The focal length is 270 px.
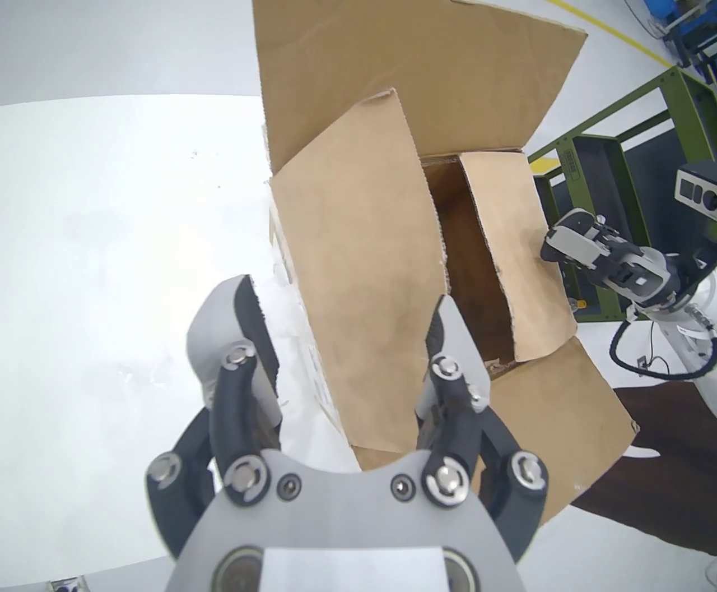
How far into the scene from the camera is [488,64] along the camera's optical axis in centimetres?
21.3

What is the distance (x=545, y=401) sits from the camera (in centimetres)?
25.7

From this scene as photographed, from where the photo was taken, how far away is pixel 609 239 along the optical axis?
0.814 ft

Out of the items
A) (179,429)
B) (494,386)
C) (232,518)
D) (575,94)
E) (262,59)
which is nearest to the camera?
(232,518)

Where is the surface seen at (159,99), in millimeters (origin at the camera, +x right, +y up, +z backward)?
(-258, 272, -342)

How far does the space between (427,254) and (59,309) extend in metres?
0.409

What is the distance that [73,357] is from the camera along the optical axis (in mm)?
291

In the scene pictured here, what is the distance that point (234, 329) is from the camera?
0.096 metres

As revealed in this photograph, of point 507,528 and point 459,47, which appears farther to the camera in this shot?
point 459,47

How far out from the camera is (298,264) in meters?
0.221

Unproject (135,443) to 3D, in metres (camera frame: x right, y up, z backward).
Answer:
(-0.254, -0.172, -0.302)

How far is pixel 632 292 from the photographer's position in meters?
0.246

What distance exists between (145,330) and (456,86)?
16.40 inches

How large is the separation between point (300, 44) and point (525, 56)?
0.665 feet

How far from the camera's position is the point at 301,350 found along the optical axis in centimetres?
37.2

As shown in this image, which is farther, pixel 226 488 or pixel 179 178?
pixel 179 178

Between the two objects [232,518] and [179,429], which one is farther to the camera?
[179,429]

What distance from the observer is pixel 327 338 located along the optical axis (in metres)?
0.215

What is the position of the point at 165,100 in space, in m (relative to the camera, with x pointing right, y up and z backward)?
(-0.251, 0.271, -0.344)

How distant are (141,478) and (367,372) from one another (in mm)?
322

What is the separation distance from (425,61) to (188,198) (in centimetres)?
31.4

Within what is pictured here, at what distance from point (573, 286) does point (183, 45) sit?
195.9 centimetres

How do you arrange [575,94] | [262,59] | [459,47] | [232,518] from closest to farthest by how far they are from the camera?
[232,518] < [262,59] < [459,47] < [575,94]
